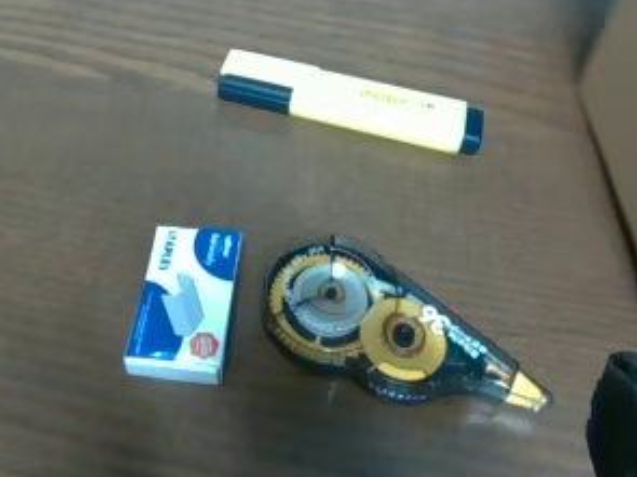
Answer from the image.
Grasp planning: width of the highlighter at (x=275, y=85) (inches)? Around 1 in, I'd say.
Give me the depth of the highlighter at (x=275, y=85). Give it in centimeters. 31 cm, roughly.
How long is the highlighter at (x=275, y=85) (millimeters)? 117 mm, roughly.
